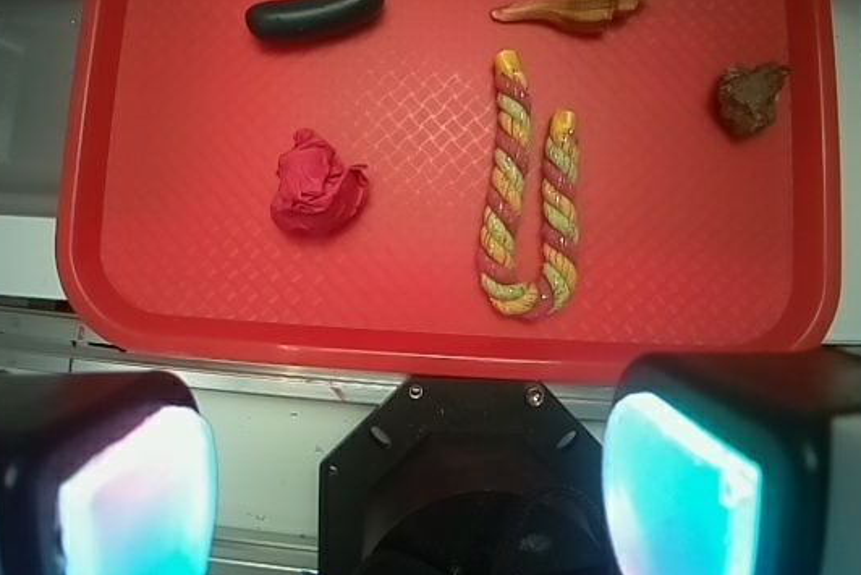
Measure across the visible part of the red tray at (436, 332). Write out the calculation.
Actual span ≈ 40.9 cm
Opposite edges: (76, 74), (836, 120)
Span in the image = √((836 − 76)² + (120 − 74)²) = 761 px
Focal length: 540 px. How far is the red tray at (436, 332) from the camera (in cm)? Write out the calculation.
Distance = focal length × actual span / span in the image = 540 × 40.9 / 761 = 29.0 cm
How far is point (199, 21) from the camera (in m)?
0.30
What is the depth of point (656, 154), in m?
0.28
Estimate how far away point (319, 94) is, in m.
0.29
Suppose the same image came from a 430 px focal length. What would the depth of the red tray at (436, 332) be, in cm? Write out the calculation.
Distance = focal length × actual span / span in the image = 430 × 40.9 / 761 = 23.1 cm
